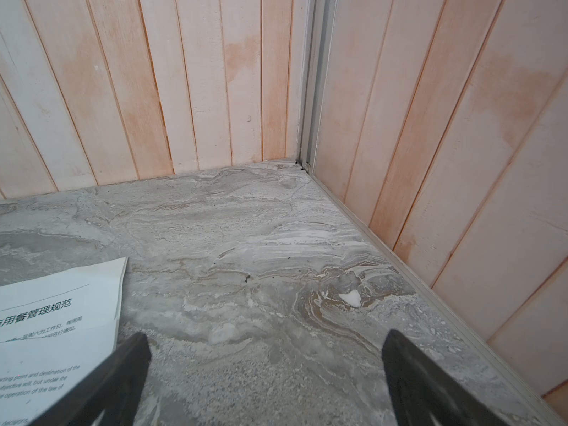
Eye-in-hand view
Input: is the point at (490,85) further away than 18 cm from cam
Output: Yes
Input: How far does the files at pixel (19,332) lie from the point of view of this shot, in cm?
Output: 19
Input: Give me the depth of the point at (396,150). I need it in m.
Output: 0.35
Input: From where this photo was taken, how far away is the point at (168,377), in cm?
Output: 18
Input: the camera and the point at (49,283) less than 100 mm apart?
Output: No
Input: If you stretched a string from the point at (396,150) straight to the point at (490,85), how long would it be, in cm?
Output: 12
